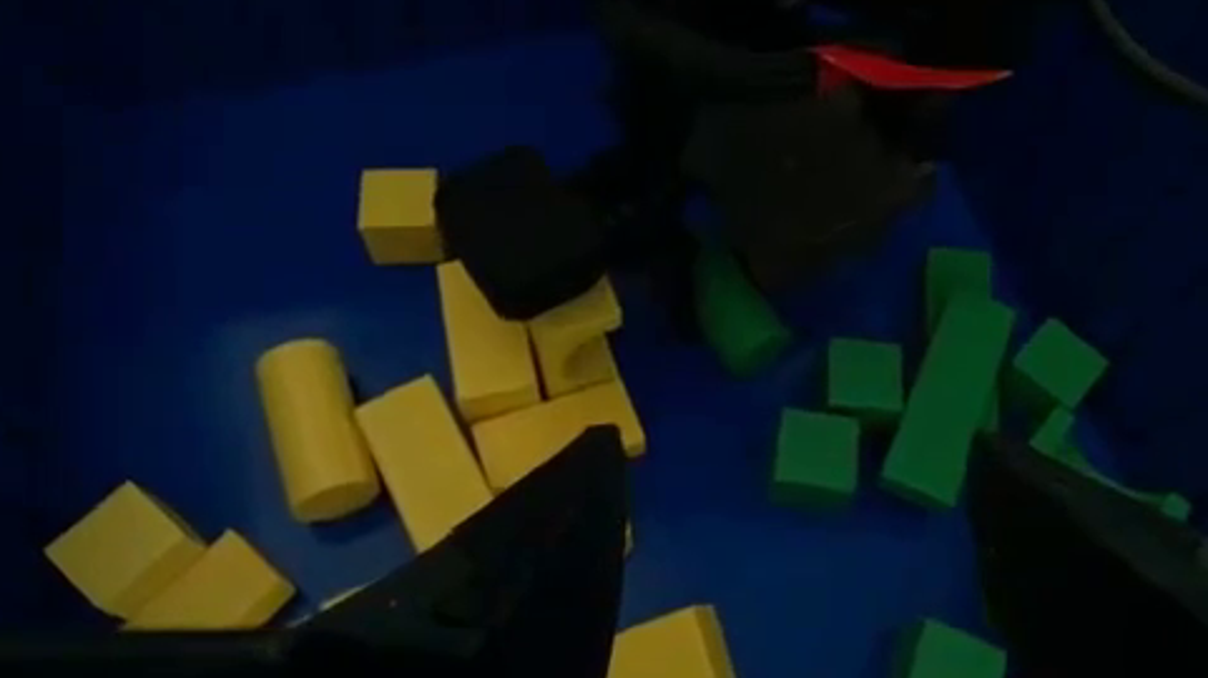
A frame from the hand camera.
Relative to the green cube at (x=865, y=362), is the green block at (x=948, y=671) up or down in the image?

down

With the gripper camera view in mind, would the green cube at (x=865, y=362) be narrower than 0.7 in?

no

